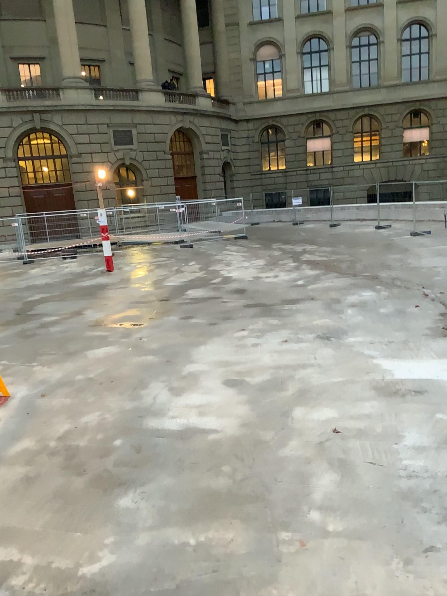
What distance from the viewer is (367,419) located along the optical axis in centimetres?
437

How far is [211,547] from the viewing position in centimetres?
309

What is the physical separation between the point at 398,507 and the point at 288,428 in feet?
4.10

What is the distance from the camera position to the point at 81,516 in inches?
137

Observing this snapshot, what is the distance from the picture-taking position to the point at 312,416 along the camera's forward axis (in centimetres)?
450

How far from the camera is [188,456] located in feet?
13.4

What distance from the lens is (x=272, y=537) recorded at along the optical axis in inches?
123

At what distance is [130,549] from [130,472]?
85 cm

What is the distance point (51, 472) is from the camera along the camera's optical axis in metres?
4.03

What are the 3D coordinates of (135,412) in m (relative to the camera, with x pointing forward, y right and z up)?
(4.91, -0.87, -1.20)

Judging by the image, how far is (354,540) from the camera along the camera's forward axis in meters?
3.02

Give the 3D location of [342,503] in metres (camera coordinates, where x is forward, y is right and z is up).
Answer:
(3.36, 0.81, -1.44)

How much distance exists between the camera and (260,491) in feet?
11.7

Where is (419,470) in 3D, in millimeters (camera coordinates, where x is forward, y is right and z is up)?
(3623, 1442, -1311)
